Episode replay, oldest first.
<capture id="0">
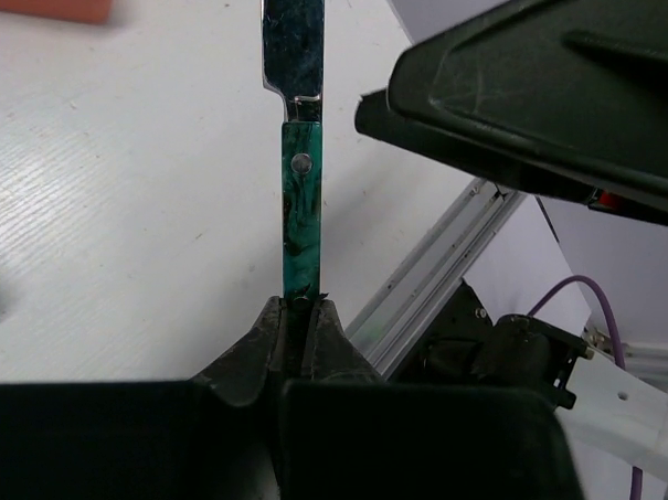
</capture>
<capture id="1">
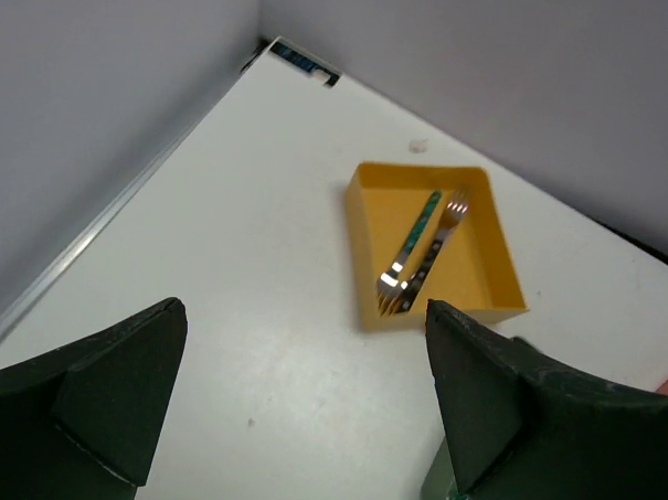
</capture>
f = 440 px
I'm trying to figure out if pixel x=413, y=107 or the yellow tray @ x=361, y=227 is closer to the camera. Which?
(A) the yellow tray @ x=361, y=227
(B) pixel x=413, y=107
A
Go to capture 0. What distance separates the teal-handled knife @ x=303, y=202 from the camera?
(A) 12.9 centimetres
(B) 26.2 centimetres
A
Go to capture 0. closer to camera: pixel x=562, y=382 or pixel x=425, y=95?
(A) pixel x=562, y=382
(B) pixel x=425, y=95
B
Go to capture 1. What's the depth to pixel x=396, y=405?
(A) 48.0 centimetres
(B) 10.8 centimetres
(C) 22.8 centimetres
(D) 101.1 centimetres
A
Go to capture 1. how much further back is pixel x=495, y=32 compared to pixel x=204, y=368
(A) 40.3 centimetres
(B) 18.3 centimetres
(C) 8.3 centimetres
C
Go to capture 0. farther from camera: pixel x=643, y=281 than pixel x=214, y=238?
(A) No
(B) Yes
B
